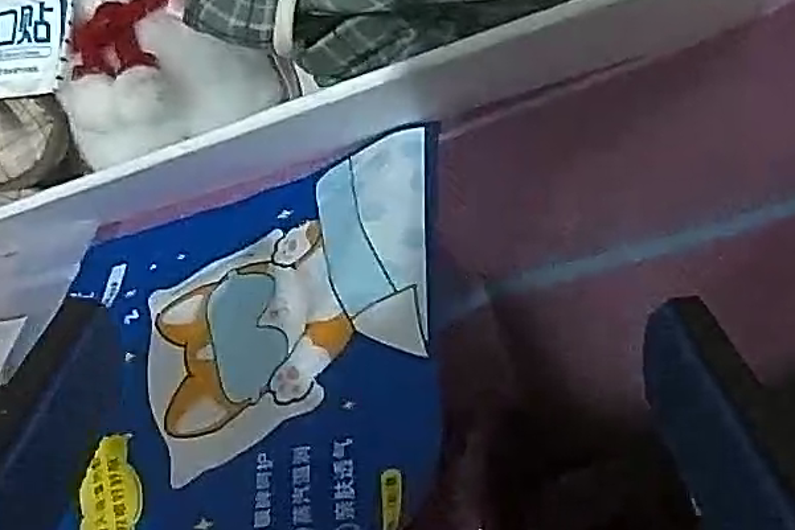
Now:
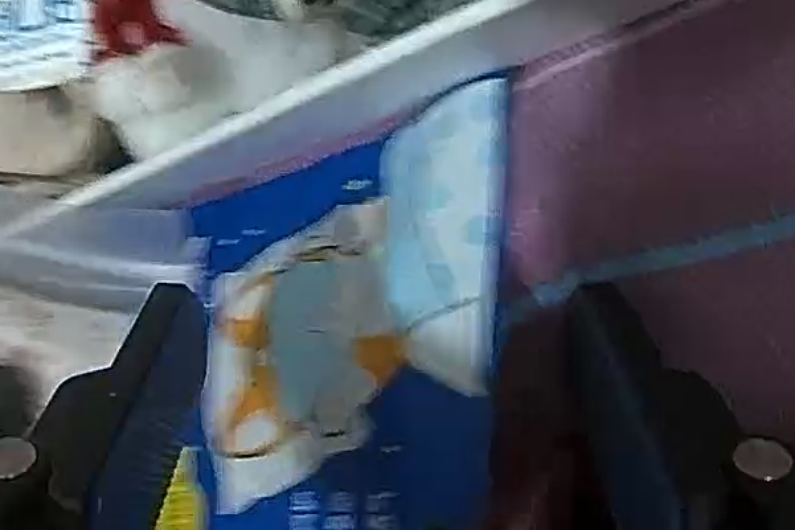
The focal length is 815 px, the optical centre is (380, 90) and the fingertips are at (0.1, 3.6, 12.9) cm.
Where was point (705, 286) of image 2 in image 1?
[602, 285]
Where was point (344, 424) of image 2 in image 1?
[301, 392]
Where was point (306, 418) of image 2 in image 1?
[258, 394]
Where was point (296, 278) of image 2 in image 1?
[234, 287]
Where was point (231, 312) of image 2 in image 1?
[164, 319]
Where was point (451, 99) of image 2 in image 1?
[381, 143]
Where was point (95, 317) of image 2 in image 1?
[10, 323]
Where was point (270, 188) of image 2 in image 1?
[188, 223]
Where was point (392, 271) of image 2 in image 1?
[337, 270]
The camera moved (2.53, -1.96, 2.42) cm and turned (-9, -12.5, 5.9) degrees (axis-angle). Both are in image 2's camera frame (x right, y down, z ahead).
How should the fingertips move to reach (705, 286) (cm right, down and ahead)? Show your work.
Same point in image 1: (602, 285)
Lens distortion: noticeable, but triangulation still works here
Corrected for the turn = (602, 285) rotated by (9, 12.5, -5.9) degrees = (815, 130)
Shift in y = 130 - 286 = -156 px
Pixels from centre = 130 - 90 = 40 px
Depth = (focal length · move down - pixels from centre · move ahead) / shift = (815 · (-1.96) - 40 · 2.42) / (-156) = (-1597.4 - 96.8) / (-156) = -1694.2 / (-156) = 10.9 cm
Right of the camera ≈ 4.7 cm
Down from the camera ≈ 2.8 cm
Offset = (right, down, depth) - fingertips = (4.7, 2.8, 10.9) - (0.1, 3.6, 12.9) = (4.6, -0.8, -2.0) cm
If I closed now, would that point be between the fingertips? maybe
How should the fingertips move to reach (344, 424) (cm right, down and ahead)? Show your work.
Same point in image 1: (301, 392)
Lens distortion: noticeable, but triangulation still works here
Corrected for the turn = (301, 392) rotated by (9, 12.5, -5.9) degrees = (503, 252)
Shift in y = 252 - 424 = -172 px
Pixels from centre = 252 - 90 = 162 px
Depth = (focal length · move down - pixels from centre · move ahead) / shift = (815 · (-1.96) - 162 · 2.42) / (-172) = (-1597.4 - 392.04) / (-172) = -1989.44 / (-172) = 11.6 cm
Right of the camera ≈ -0.5 cm
Down from the camera ≈ 5.1 cm
Offset = (right, down, depth) - fingertips = (-0.5, 5.1, 11.6) - (0.1, 3.6, 12.9) = (-0.6, 1.5, -1.3) cm
If I closed now, would that point be between the fingertips? maybe
